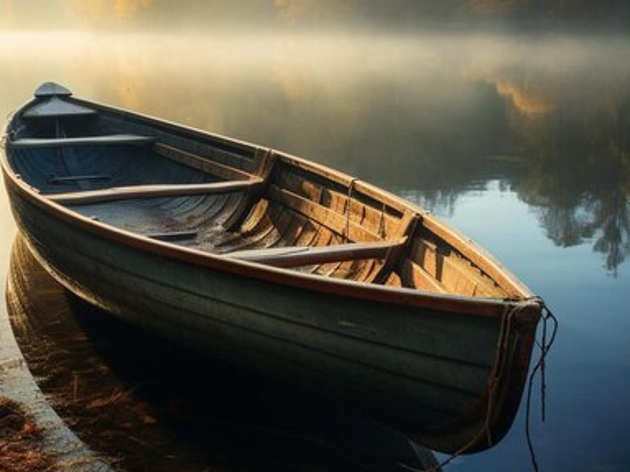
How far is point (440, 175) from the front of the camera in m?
16.8

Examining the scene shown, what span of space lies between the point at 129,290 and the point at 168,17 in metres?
70.4

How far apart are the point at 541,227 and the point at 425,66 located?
31.4m

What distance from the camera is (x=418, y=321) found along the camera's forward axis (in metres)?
4.66

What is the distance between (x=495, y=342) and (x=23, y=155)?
31.2 ft

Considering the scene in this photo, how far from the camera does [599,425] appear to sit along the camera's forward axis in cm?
627

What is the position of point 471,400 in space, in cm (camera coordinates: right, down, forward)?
(90, 95, 466)

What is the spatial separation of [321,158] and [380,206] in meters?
11.3

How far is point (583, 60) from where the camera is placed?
4399 centimetres

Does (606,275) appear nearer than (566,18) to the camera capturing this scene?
Yes

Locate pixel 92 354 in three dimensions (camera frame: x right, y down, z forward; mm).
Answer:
(-2068, 1103, 7312)

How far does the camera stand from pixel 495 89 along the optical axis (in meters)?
31.2

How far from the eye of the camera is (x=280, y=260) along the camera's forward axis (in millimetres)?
6373

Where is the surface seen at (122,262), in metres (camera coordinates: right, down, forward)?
(-1.62, 0.22, 6.61)

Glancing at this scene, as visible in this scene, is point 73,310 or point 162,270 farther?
point 73,310

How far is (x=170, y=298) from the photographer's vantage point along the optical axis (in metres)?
6.17

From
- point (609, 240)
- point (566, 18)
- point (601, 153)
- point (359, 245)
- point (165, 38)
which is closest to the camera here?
point (359, 245)

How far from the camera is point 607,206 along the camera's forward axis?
1393 centimetres

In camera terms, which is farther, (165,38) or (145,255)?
(165,38)

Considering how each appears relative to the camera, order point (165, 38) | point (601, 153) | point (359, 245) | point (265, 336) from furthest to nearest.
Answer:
point (165, 38)
point (601, 153)
point (359, 245)
point (265, 336)

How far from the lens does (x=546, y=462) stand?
5.80 meters

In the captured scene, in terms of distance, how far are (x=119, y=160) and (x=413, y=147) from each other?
9.38 meters

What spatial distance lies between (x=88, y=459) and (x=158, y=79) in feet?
114
